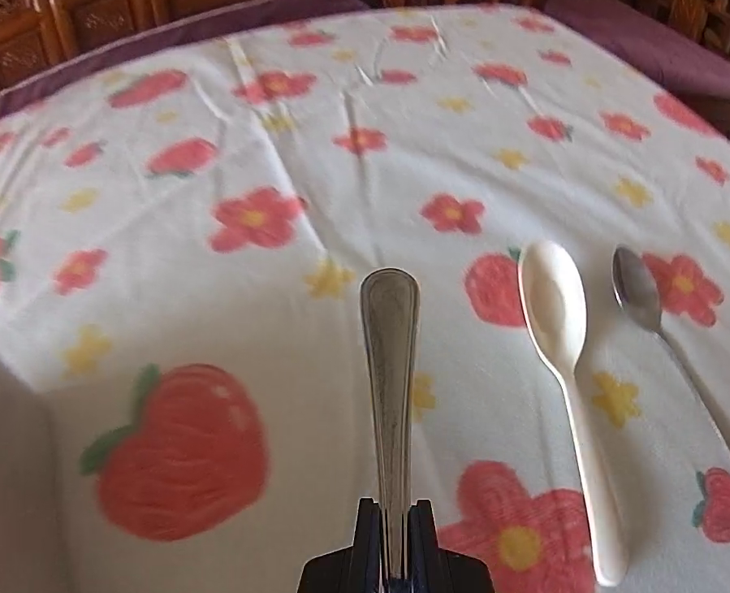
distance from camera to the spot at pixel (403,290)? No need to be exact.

153 mm

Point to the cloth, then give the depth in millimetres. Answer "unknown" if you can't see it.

(235,163), 317 mm

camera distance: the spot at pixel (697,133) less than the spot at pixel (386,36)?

yep

